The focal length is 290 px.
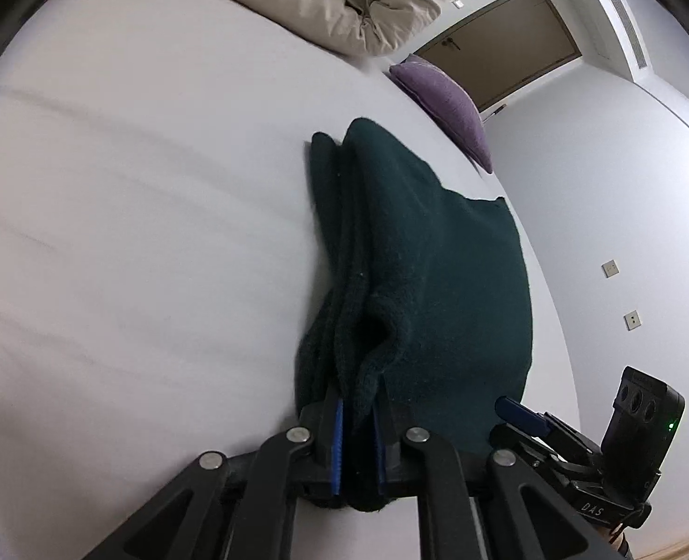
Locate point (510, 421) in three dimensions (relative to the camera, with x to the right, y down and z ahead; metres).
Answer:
(0.135, 0.112, 0.183)

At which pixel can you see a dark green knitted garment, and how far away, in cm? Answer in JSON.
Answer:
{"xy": [444, 271], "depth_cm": 16.5}

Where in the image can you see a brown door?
[496,36]

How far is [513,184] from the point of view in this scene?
180.9 centimetres

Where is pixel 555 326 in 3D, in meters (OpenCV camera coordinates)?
(0.571, 0.113, 0.615)

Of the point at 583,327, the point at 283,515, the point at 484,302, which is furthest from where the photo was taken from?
the point at 583,327

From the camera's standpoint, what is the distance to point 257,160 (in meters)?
0.14

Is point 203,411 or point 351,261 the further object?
point 351,261

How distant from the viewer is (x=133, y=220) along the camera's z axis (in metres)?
0.09

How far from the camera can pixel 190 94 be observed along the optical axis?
13.1cm

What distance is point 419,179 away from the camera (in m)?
0.19

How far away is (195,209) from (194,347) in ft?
0.19

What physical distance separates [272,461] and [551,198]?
2.12 meters

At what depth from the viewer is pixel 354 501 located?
8.8cm

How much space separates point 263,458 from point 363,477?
0.05 meters

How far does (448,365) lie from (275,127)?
0.604 feet

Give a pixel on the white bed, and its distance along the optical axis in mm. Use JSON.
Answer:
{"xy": [140, 214], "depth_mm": 88}

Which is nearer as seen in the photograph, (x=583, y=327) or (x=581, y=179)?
(x=583, y=327)

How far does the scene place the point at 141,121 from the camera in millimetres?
101

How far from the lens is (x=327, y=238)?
153mm
